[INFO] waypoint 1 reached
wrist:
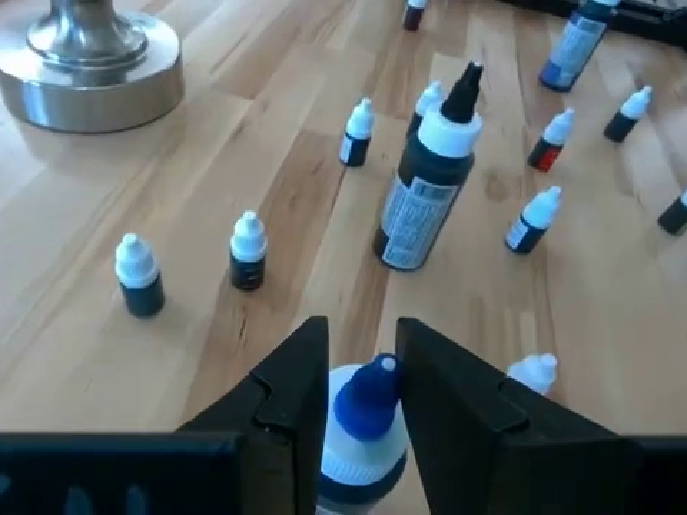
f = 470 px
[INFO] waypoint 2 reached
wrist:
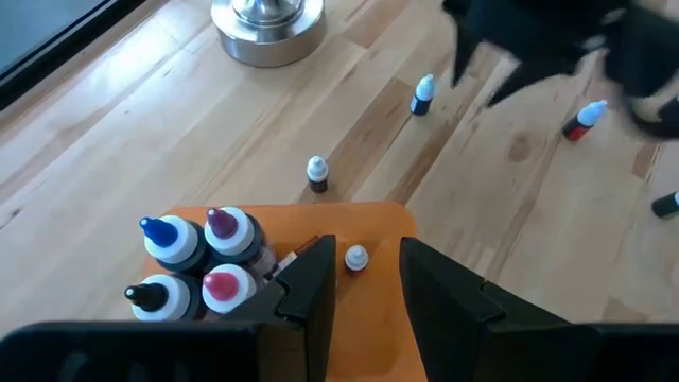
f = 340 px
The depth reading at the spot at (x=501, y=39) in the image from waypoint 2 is 19.6 cm.
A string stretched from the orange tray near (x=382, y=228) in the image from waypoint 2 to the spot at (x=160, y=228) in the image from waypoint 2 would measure 18.4 cm.
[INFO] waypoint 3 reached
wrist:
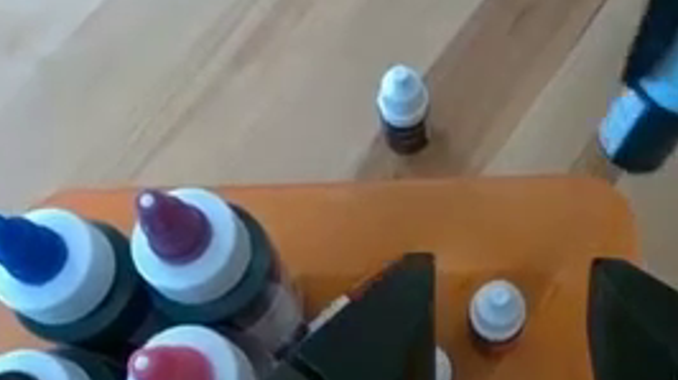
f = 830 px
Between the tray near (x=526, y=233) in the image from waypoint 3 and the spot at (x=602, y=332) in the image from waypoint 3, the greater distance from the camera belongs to the tray near (x=526, y=233) in the image from waypoint 3.
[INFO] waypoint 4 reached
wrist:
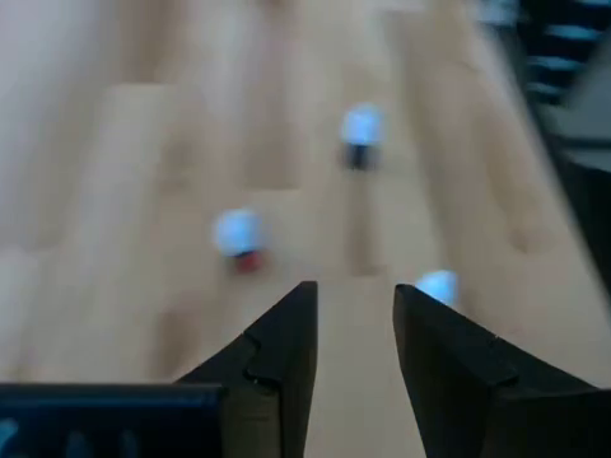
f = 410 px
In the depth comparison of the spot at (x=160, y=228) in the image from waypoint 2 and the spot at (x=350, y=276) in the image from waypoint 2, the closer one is the spot at (x=160, y=228) in the image from waypoint 2.
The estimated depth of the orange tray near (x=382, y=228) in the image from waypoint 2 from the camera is 31.4 cm.
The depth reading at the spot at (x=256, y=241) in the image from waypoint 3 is 24.0 cm.
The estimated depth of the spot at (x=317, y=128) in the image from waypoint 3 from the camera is 33.7 cm.
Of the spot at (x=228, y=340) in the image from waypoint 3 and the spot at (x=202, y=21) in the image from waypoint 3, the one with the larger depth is the spot at (x=202, y=21) in the image from waypoint 3.
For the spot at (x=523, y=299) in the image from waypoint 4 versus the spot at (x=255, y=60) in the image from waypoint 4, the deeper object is the spot at (x=255, y=60) in the image from waypoint 4.
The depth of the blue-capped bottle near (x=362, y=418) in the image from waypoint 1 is 10.4 cm.
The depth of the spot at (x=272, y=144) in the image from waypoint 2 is 35.2 cm.
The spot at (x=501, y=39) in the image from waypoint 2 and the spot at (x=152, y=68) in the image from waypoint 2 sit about 37.1 cm from each other.
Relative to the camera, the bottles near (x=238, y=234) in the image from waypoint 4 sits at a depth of 23.2 cm.
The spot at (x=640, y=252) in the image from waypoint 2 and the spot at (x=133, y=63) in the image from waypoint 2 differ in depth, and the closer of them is the spot at (x=640, y=252) in the image from waypoint 2.
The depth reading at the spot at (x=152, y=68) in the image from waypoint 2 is 39.2 cm.
